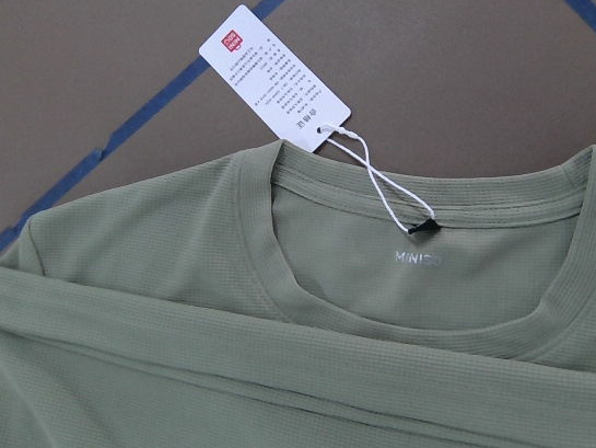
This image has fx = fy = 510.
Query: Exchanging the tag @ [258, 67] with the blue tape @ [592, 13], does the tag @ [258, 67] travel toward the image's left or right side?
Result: right
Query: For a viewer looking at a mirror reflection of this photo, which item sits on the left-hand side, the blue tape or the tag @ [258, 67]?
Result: the blue tape
